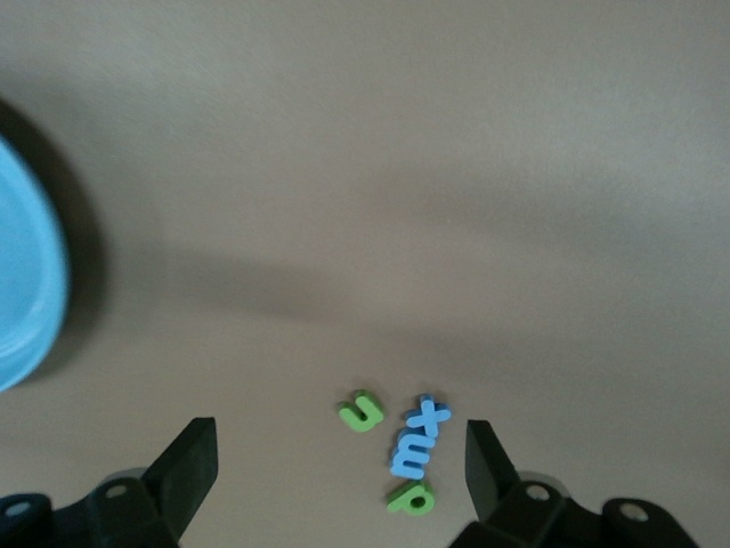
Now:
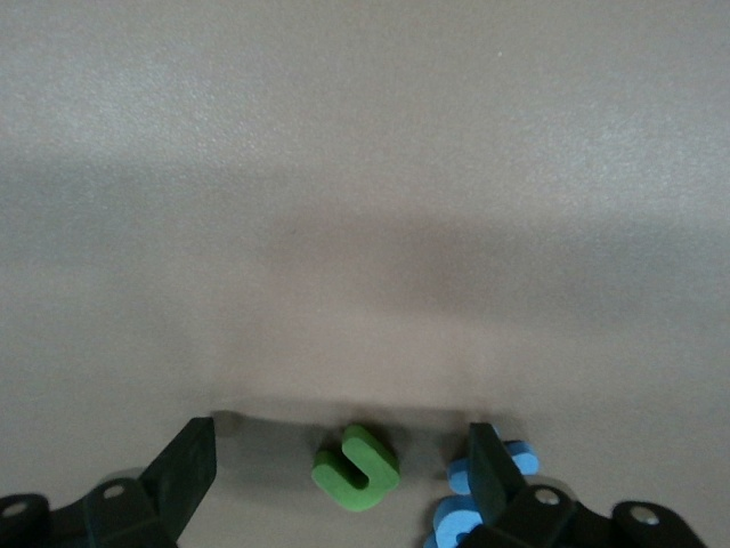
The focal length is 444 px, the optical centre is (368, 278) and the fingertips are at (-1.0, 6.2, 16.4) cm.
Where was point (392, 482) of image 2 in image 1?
[379, 418]
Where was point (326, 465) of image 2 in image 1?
[347, 408]
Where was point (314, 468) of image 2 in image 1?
[339, 410]
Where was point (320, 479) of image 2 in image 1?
[343, 415]
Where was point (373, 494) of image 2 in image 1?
[369, 424]
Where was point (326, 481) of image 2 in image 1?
[346, 416]
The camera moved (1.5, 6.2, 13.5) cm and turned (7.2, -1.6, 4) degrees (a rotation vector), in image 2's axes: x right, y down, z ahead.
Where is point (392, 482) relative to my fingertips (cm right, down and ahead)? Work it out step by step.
Same point in image 1: (379, 418)
Lens distortion: small, but the point shifts too little to triangulate reliably
Estimated depth: about 14.5 cm
Right of the camera = (x - centre x) * depth / focal length = (392 - 368) * 14.5 / 444 = 0.8 cm
Down from the camera = (y - centre y) * depth / focal length = (482 - 278) * 14.5 / 444 = 6.7 cm
Offset = (right, down, depth) - fingertips = (0.8, 6.7, 14.5) - (-1.0, 6.2, 16.4) = (1.8, 0.5, -1.9) cm
Is that point where the fingertips would close? yes
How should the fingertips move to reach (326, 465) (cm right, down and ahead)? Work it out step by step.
Same point in image 1: (347, 408)
Lens distortion: small
Corrected for the turn = (347, 408) rotated by (-7.2, 1.6, -4) degrees = (370, 472)
Disparity in x = 370 - 326 = 44 px
Pixels from centre = 370 - 368 = 2 px
Depth = (focal length * move right - pixels from centre * move ahead) / disparity = (444 * 1.5 - 2 * 13.5) / 44 = (666 - 27) / 44 = 639 / 44 = 14.5 cm
Right of the camera = (x - centre x) * depth / focal length = (326 - 368) * 14.5 / 444 = -1.4 cm
Down from the camera = (y - centre y) * depth / focal length = (465 - 278) * 14.5 / 444 = 6.1 cm
Offset = (right, down, depth) - fingertips = (-1.4, 6.1, 14.5) - (-1.0, 6.2, 16.4) = (-0.4, -0.1, -1.9) cm
Is that point where the fingertips would close? yes
